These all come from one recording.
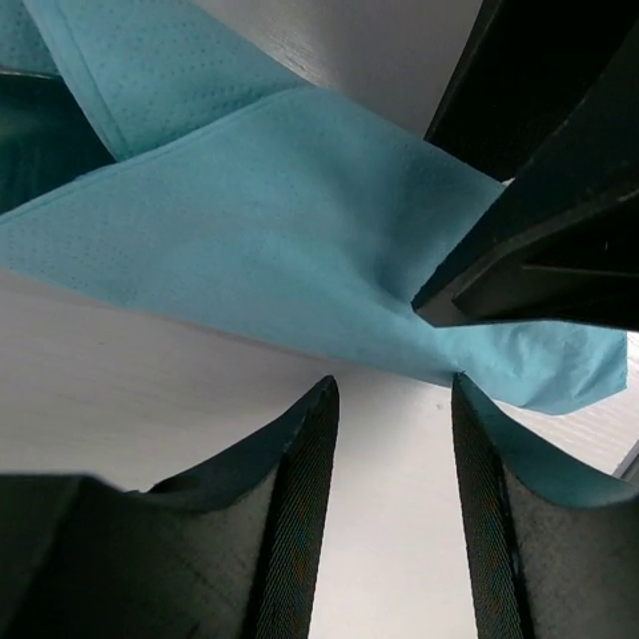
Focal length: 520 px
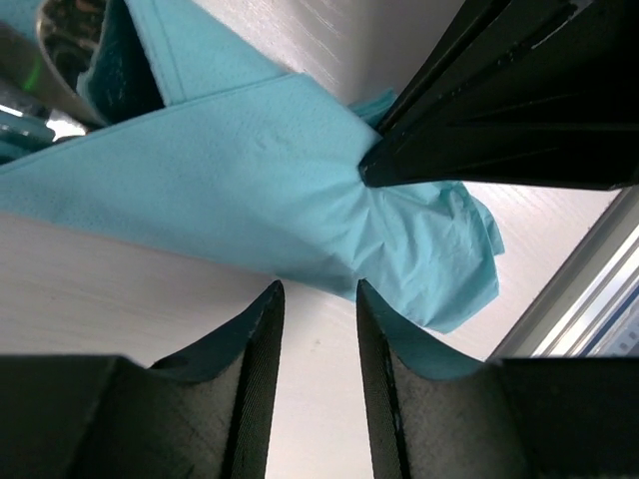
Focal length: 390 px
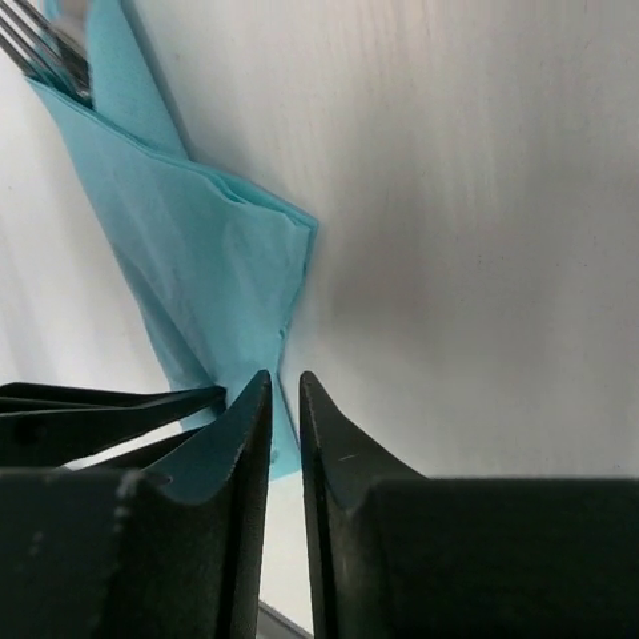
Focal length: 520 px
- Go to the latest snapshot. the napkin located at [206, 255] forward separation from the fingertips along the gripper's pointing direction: 0.050m
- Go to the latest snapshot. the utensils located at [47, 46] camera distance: 0.215m
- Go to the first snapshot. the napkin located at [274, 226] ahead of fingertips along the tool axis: 0.009m
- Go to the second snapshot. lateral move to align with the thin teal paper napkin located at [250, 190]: 0.020m left
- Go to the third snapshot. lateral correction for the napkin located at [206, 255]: left
